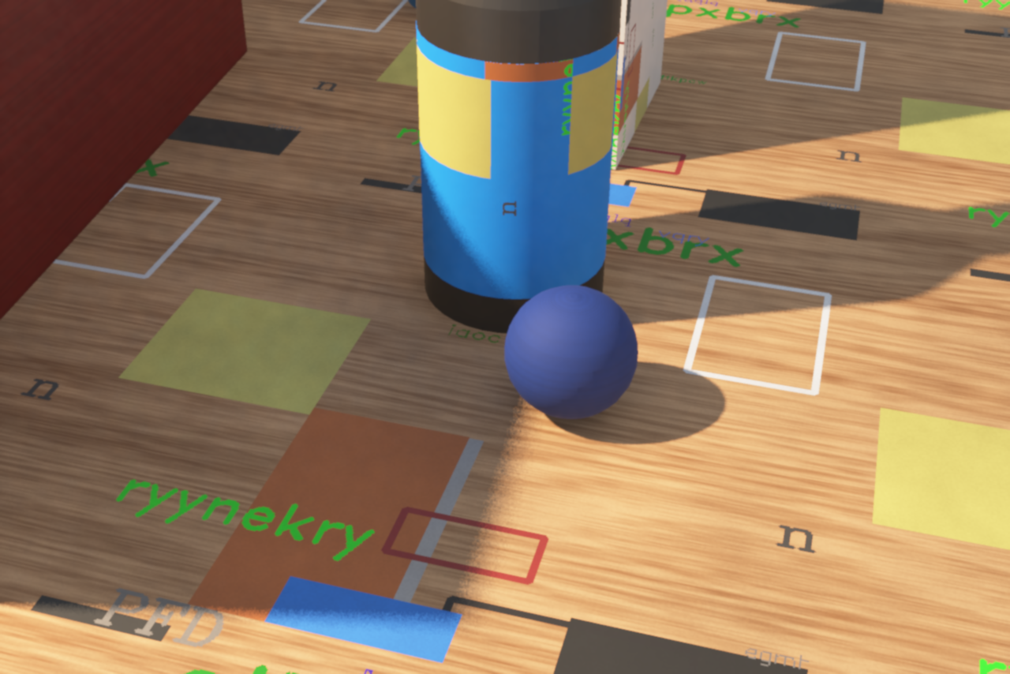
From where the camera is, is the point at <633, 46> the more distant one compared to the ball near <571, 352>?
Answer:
yes
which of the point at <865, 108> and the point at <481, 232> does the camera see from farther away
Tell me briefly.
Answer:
The point at <865, 108> is more distant.
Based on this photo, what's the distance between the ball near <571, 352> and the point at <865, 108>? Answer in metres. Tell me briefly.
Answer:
0.288m or so.
